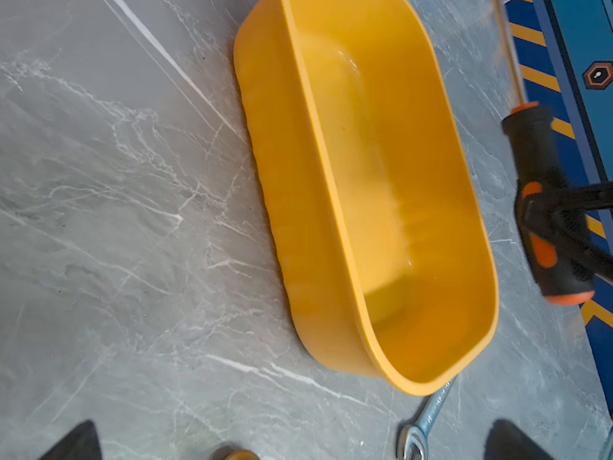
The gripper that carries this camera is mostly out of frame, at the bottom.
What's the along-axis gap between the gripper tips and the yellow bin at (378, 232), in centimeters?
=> ~21.7 cm
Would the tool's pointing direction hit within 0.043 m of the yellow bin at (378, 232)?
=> no
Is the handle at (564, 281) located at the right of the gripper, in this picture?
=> yes
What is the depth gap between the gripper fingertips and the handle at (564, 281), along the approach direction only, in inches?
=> ~4.1 in
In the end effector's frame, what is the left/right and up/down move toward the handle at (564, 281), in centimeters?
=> right by 13.7 cm, down by 3.0 cm
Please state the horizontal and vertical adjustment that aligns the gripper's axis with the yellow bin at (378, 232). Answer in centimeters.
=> right by 6.7 cm, down by 6.4 cm
